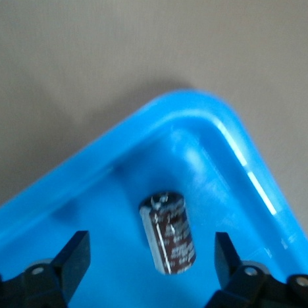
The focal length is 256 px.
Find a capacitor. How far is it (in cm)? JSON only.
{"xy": [169, 233], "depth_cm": 15.7}
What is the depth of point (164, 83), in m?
0.17
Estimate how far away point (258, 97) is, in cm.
17.7
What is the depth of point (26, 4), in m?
0.14
